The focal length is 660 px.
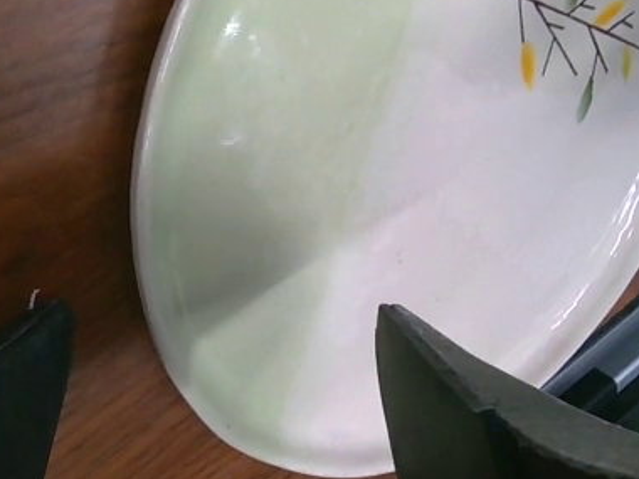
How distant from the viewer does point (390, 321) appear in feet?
0.447

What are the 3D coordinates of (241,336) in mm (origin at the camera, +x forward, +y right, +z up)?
(172, -21, -25)

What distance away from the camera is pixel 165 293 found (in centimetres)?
14.9

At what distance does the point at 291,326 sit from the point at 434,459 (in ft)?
0.264

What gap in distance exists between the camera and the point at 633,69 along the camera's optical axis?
8.57 inches

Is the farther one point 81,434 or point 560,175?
point 560,175

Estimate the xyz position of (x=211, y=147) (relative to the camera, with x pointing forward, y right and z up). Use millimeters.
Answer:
(142, -24, 20)

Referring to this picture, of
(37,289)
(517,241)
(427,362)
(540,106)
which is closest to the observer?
(427,362)

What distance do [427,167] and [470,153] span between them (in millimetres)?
16

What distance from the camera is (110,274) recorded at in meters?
0.150

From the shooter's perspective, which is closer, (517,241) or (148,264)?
(148,264)

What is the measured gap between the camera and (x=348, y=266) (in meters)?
0.183

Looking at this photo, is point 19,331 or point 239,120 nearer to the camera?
point 19,331

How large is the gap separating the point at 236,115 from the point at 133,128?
0.074 feet

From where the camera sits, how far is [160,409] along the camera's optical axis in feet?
0.574

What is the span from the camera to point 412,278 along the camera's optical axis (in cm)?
20.0

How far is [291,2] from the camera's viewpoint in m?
0.139

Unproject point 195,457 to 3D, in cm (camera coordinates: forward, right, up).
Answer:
(19.0, -3.6, -6.3)

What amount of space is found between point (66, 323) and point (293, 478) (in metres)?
0.109

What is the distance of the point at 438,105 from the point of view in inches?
6.95

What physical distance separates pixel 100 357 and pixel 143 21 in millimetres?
81

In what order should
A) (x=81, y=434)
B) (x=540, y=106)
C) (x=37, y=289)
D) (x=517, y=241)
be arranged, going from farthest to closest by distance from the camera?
(x=517, y=241), (x=540, y=106), (x=81, y=434), (x=37, y=289)

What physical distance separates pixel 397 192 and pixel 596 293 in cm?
11.7
